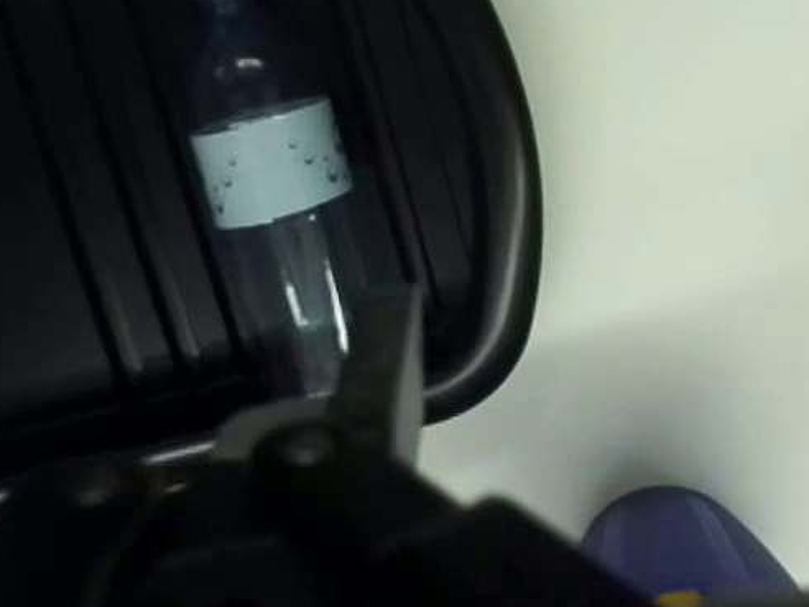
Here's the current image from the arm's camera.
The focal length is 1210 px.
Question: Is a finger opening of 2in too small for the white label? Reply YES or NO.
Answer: NO

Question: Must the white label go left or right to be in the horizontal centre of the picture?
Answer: right

